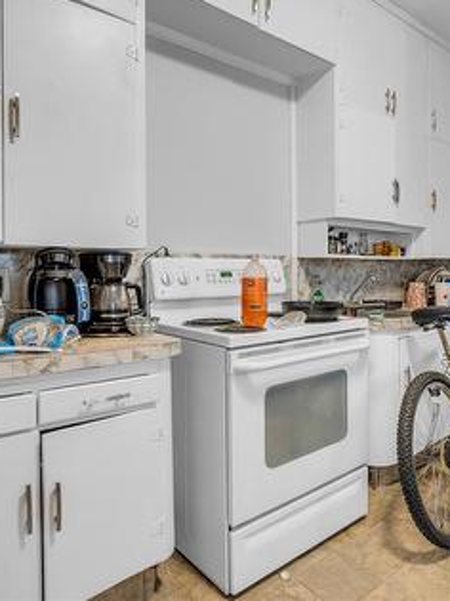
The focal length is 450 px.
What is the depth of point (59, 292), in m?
1.554
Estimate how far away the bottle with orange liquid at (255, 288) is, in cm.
178.3
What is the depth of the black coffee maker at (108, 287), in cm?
165.1
